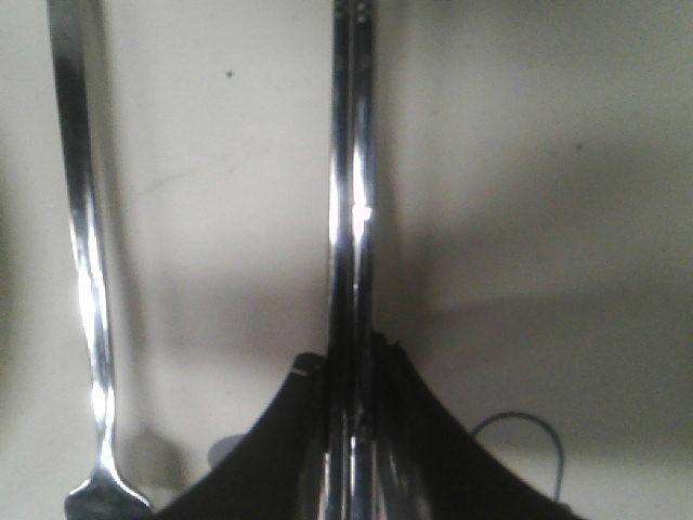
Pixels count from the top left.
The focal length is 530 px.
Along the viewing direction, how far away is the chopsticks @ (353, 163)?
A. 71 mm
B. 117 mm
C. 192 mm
B

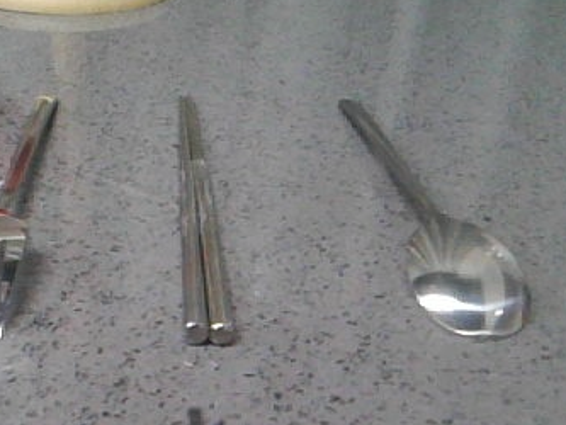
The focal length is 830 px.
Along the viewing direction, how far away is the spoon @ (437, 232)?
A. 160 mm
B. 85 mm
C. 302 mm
C

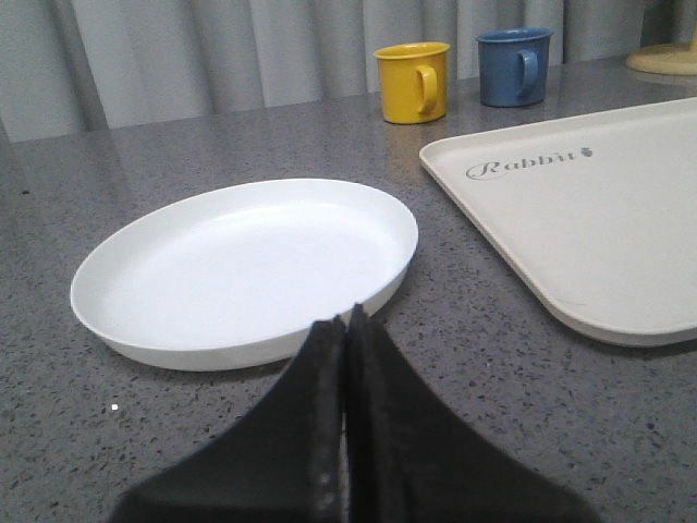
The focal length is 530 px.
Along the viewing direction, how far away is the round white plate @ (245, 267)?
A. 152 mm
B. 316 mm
B

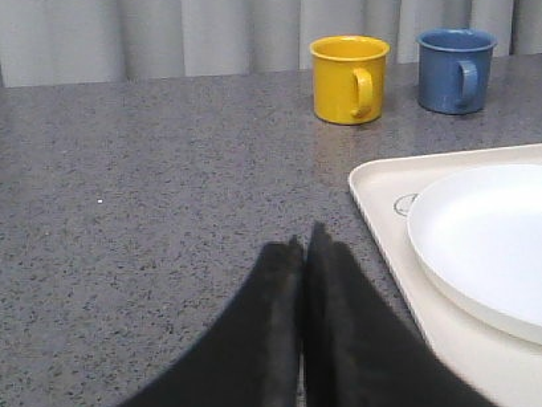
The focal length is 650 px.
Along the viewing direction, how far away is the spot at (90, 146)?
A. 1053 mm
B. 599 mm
B

